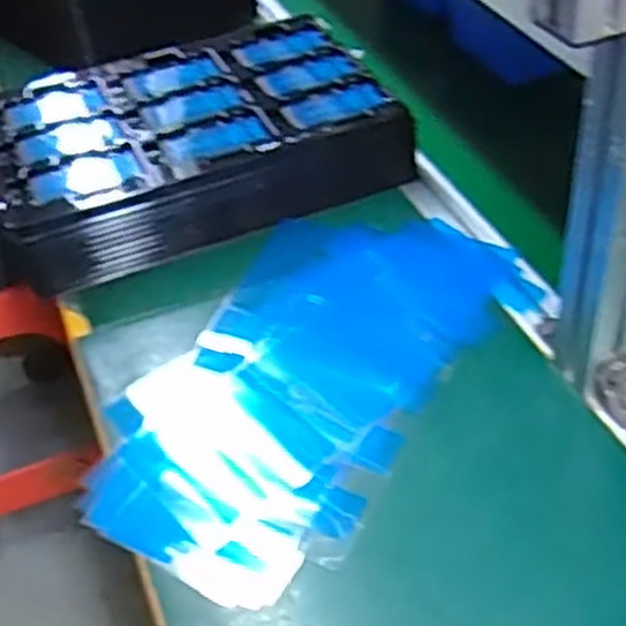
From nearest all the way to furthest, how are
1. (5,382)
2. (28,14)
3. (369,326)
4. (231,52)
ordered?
1. (369,326)
2. (231,52)
3. (28,14)
4. (5,382)

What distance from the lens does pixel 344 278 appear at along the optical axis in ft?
2.307

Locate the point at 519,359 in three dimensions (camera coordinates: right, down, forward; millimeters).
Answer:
(142, 32, 607)

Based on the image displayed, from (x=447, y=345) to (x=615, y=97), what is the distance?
0.223 meters

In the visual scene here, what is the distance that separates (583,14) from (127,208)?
412 millimetres

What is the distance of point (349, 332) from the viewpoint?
2.142ft

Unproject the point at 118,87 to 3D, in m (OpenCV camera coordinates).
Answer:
(-0.179, -0.208, 0.838)

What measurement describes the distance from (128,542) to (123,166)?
0.324 meters

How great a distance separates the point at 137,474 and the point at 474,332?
0.253 m

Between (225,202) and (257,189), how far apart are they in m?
0.028

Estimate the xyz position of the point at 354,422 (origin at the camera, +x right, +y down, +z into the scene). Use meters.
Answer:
(0.027, 0.072, 0.582)

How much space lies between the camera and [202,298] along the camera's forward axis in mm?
686

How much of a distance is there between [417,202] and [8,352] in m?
1.057

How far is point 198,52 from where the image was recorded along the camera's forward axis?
859 mm

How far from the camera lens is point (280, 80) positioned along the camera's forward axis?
2.684 ft

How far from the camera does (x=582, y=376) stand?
57.2 centimetres

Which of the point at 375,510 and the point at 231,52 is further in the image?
the point at 231,52

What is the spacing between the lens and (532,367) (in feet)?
1.970

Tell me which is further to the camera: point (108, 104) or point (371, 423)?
point (108, 104)

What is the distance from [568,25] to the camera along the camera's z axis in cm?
41.0

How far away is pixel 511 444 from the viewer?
56.4cm

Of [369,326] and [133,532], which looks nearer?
[133,532]

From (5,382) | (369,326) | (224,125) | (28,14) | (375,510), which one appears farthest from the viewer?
(5,382)
